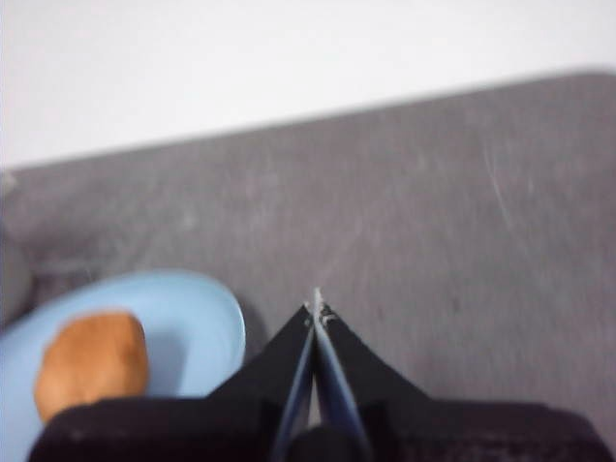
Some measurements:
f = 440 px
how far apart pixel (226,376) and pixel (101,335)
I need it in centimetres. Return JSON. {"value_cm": 7.9}
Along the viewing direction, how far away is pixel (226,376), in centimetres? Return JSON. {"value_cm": 28.1}
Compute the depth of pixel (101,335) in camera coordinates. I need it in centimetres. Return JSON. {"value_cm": 26.1}
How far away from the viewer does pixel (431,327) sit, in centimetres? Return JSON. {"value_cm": 29.2}
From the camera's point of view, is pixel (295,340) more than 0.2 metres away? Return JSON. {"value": false}
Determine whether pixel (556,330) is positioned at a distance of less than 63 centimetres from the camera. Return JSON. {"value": true}
